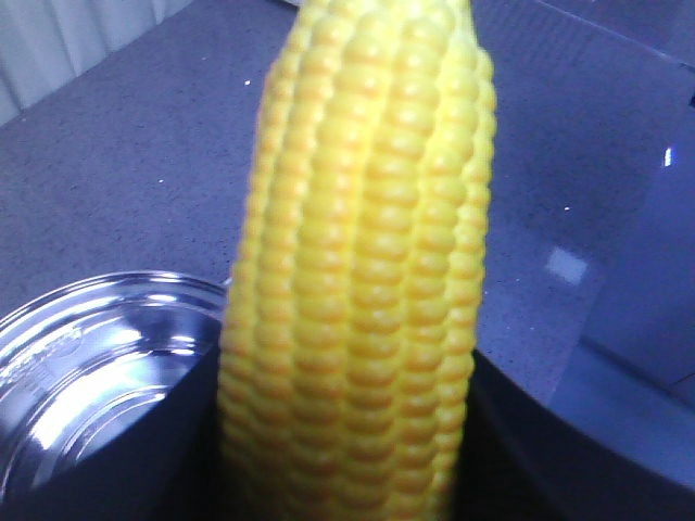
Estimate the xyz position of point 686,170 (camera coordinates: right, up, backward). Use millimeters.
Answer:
(568, 102, -869)

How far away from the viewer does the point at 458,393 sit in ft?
0.30

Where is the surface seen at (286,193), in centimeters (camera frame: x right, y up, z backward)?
(-0.8, 0.7, -8.7)

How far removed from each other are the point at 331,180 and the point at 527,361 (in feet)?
1.53

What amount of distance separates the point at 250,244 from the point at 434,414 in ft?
0.14

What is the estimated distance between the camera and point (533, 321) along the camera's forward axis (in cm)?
51.9

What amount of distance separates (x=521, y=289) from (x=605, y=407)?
936mm

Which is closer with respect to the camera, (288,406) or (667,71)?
(288,406)

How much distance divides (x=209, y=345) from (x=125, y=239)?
0.21 metres

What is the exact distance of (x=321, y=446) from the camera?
0.275 feet

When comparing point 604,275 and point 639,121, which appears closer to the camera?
point 604,275

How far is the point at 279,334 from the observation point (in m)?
0.09

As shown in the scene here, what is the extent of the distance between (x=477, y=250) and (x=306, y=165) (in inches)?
1.30

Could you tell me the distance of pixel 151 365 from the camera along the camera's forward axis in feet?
1.32

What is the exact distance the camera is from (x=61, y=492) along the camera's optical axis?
0.06 meters

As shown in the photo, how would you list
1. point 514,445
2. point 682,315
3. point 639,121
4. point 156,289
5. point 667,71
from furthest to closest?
point 682,315 > point 667,71 > point 639,121 > point 156,289 > point 514,445

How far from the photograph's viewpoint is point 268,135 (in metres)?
0.09

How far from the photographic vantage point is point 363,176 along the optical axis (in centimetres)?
8.4

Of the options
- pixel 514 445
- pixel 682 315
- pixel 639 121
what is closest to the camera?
pixel 514 445

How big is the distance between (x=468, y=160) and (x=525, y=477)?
49 millimetres

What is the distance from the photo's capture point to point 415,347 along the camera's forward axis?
0.09m

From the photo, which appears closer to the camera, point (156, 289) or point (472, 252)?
point (472, 252)

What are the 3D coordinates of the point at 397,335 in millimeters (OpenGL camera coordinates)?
(10, -16, -86)
